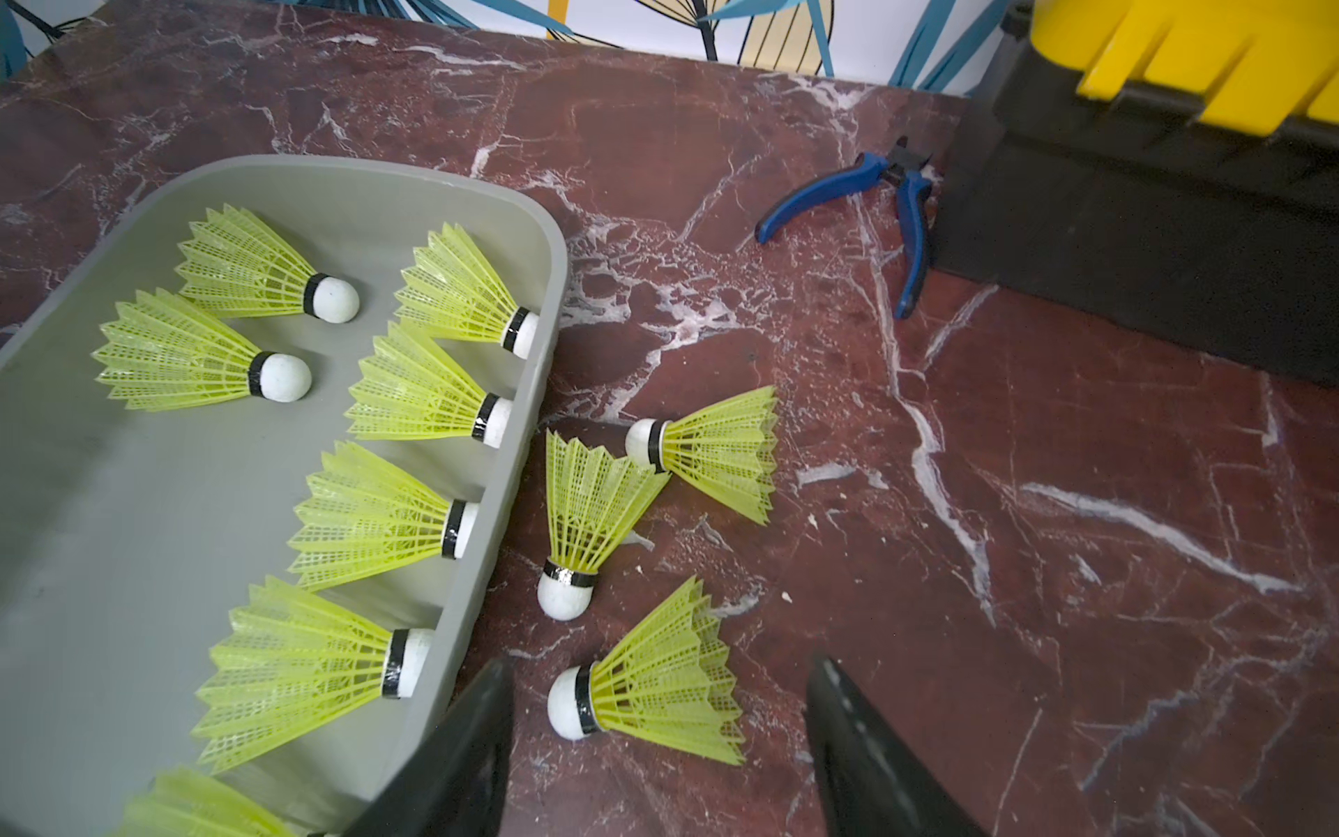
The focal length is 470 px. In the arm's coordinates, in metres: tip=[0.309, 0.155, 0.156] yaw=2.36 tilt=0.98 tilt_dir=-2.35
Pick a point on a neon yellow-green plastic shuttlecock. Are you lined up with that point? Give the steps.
Neon yellow-green plastic shuttlecock: at (653, 692)
Going straight down, the gripper lands at: (659, 689)
Gap right in the picture ≈ -0.002 m
Gap up in the picture ≈ -0.001 m
Picture right, in the arm's axes = (cos(yaw), sin(yaw)) = (cos(2.36), sin(2.36)) = (-0.710, 0.704)
Picture up, in the arm's axes = (-sin(yaw), cos(yaw)) = (-0.704, -0.710)
Move = gap right × picture right + gap up × picture up = -0.002 × (-0.710, 0.704) + (-0.001) × (-0.704, -0.710) = (0.002, -0.001) m
Goal = tip + move = (0.309, 0.155) + (0.002, -0.001) = (0.311, 0.154) m
Distance to move = √(0.002² + (-0.001)²) = 0.002 m
Lined up (within 0.02 m)? 0.002 < 0.02, so yes
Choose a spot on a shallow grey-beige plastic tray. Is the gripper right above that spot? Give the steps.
Shallow grey-beige plastic tray: at (146, 507)
Going straight down, the gripper lands at: (659, 689)
Gap right in the picture ≈ -0.280 m
Gap up in the picture ≈ 0.080 m
Picture right, in the arm's axes = (cos(yaw), sin(yaw)) = (cos(2.36), sin(2.36)) = (-0.710, 0.704)
Picture up, in the arm's axes = (-sin(yaw), cos(yaw)) = (-0.704, -0.710)
Move = gap right × picture right + gap up × picture up = -0.280 × (-0.710, 0.704) + 0.080 × (-0.704, -0.710) = (0.142, -0.254) m
Goal = tip + move = (0.309, 0.155) + (0.142, -0.254) = (0.451, -0.099) m
Distance to move = √(0.142² + (-0.254)²) = 0.291 m
Lined up (within 0.02 m)? 0.291 ≥ 0.02, so no
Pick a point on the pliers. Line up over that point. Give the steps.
Pliers: at (876, 169)
Going straight down, the gripper lands at: (659, 689)
Gap right in the picture ≈ 0.152 m
Gap up in the picture ≈ 0.305 m
Picture right, in the arm's axes = (cos(yaw), sin(yaw)) = (cos(2.36), sin(2.36)) = (-0.710, 0.704)
Picture up, in the arm's axes = (-sin(yaw), cos(yaw)) = (-0.704, -0.710)
Move = gap right × picture right + gap up × picture up = 0.152 × (-0.710, 0.704) + 0.305 × (-0.704, -0.710) = (-0.323, -0.110) m
Goal = tip + move = (0.309, 0.155) + (-0.323, -0.110) = (-0.014, 0.045) m
Distance to move = √((-0.323)² + (-0.110)²) = 0.341 m
Already lined up (within 0.02 m)? 0.341 ≥ 0.02, so no
